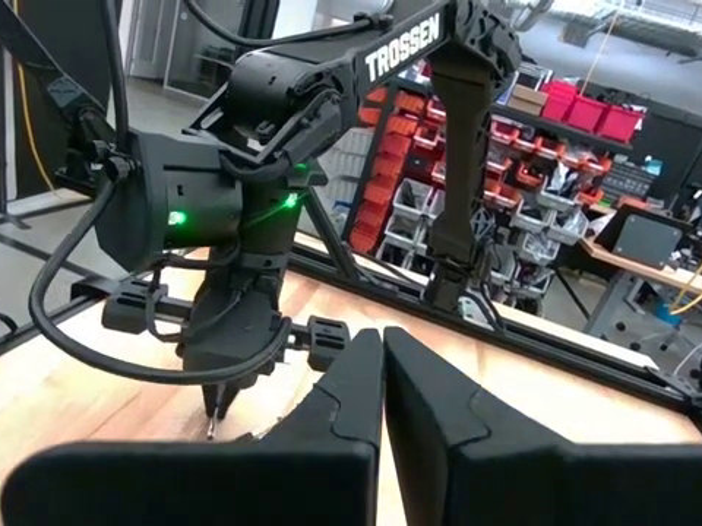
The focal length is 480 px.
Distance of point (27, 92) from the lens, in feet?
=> about 7.4 feet
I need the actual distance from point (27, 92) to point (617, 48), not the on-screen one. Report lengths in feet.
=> about 14.4 feet
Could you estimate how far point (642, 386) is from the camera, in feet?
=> about 2.2 feet
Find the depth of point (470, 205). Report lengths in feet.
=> about 1.9 feet
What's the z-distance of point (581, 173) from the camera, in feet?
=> about 6.7 feet
